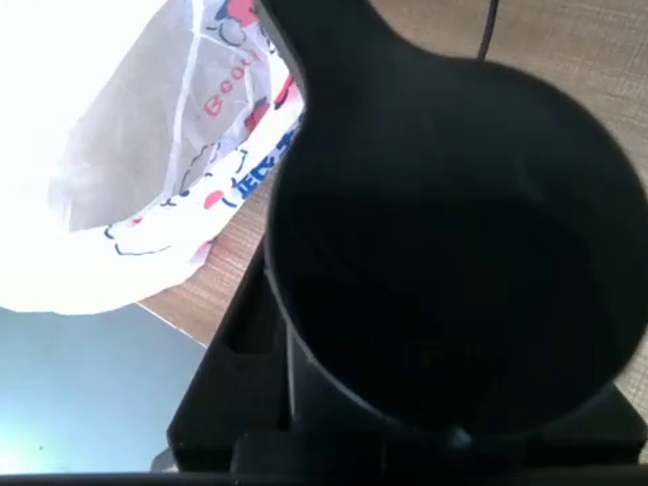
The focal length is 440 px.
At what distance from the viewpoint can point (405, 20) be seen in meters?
0.286

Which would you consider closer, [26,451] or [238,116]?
[238,116]

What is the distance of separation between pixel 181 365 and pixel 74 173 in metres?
0.865

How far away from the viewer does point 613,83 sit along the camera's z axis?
0.241 m

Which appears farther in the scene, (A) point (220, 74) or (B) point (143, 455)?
(B) point (143, 455)

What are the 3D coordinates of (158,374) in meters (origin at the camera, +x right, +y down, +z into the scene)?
(-0.422, 0.338, 1.139)

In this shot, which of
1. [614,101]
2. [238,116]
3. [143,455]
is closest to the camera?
[614,101]

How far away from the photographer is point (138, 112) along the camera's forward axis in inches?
13.72

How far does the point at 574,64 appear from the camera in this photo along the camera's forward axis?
9.83 inches

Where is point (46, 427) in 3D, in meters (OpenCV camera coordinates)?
(-0.769, 0.512, 1.233)

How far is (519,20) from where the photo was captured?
0.260 m

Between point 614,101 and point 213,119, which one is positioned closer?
point 614,101

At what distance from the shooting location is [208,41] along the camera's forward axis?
1.147 ft

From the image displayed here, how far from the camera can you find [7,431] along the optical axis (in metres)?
1.278

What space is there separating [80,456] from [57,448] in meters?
0.085

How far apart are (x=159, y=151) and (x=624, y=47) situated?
0.317 meters

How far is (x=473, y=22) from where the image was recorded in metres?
0.265

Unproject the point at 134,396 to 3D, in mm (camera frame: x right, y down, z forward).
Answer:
(-491, 399, 1153)

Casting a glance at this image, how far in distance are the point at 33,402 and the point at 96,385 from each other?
23.5 cm

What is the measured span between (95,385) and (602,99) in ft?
4.347

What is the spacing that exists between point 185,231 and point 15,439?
4.570ft

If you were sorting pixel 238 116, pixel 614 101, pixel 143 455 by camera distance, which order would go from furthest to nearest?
1. pixel 143 455
2. pixel 238 116
3. pixel 614 101

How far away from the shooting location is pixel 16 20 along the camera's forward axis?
267 millimetres
